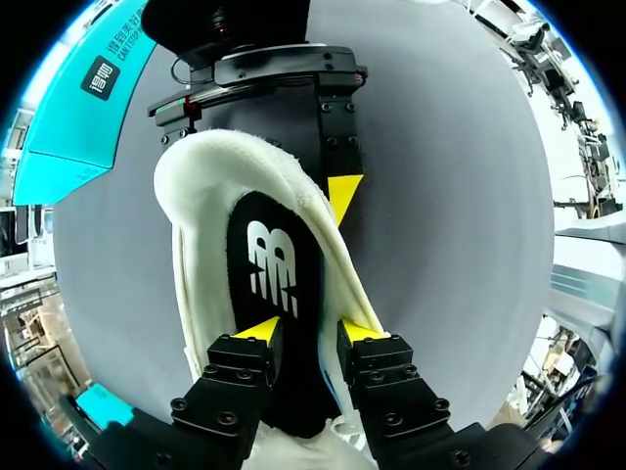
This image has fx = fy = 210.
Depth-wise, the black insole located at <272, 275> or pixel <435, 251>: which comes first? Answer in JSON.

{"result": "black insole located at <272, 275>"}

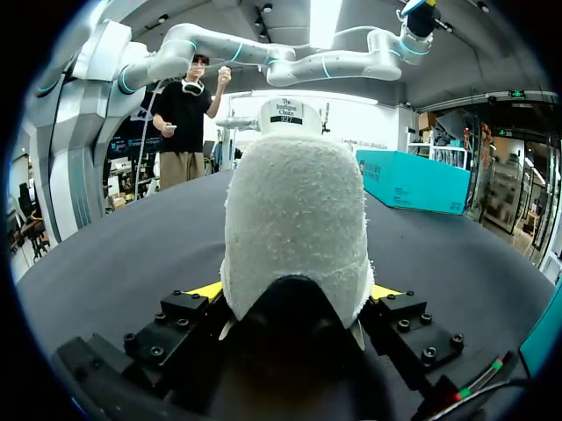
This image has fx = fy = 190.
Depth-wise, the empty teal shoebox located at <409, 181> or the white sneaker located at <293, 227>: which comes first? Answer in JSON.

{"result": "white sneaker"}

